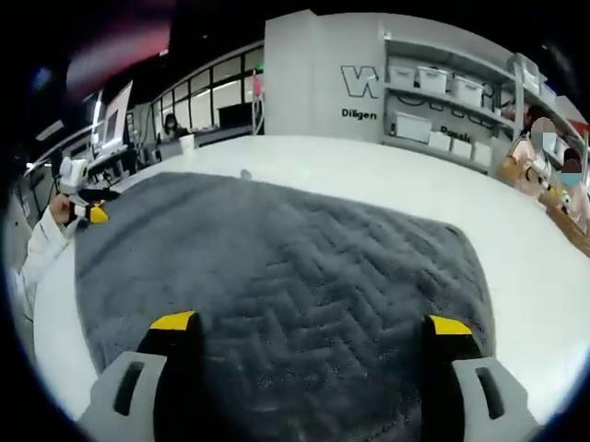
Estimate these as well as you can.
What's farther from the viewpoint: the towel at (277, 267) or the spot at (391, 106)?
The spot at (391, 106) sits farther back.
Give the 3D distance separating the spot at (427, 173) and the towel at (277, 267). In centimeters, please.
roughly 47.7 cm
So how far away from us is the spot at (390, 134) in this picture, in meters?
It's about 1.841 m away.
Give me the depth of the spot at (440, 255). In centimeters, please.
15.5 cm from the camera.
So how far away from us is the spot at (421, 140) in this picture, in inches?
65.5 in, roughly.
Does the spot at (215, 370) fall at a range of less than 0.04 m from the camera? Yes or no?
no
